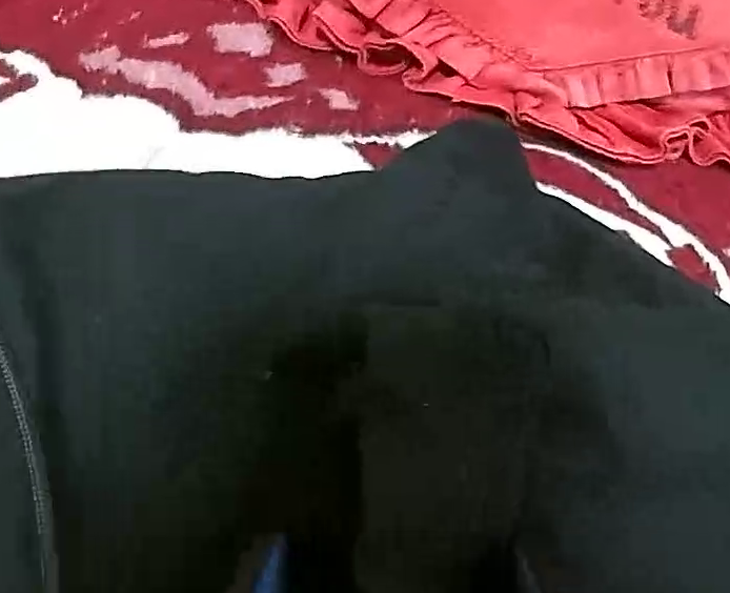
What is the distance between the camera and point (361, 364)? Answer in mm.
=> The camera is 135 mm from point (361, 364).
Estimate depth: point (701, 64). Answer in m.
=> 0.254 m or so.
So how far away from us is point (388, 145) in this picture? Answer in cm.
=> Point (388, 145) sits about 21.5 cm away.
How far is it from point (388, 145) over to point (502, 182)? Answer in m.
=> approx 0.055 m
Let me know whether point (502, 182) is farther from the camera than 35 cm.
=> no
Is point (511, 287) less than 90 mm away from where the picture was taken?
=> no
